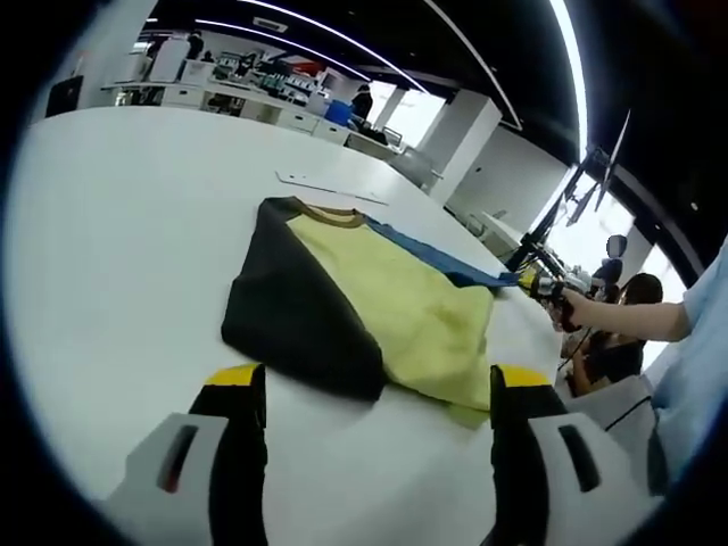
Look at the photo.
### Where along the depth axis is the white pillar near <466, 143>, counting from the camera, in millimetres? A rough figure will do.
3612 millimetres

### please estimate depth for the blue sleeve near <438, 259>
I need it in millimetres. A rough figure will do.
466 millimetres

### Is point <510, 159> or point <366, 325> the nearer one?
Point <366, 325>

